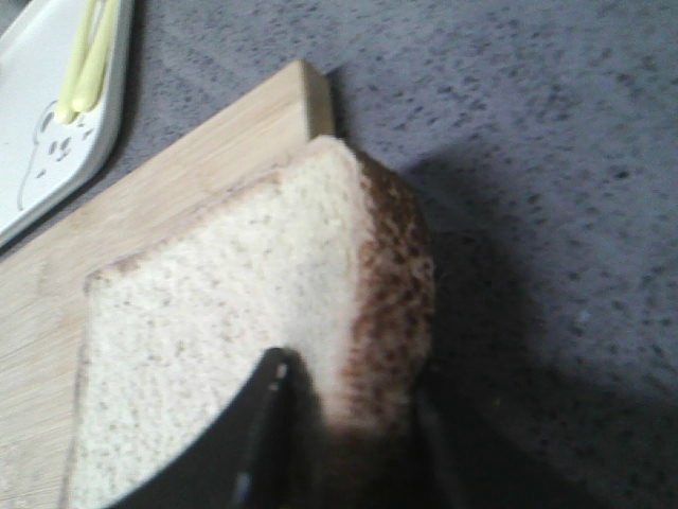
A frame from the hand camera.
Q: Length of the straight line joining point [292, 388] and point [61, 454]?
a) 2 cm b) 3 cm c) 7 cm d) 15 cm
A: d) 15 cm
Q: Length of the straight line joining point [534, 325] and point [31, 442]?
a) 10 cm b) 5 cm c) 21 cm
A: c) 21 cm
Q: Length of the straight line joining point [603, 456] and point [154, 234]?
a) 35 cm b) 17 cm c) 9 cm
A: b) 17 cm
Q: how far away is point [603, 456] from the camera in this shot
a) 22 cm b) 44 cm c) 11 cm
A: c) 11 cm
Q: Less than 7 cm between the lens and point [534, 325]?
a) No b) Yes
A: a) No
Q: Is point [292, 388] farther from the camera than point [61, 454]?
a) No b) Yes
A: a) No
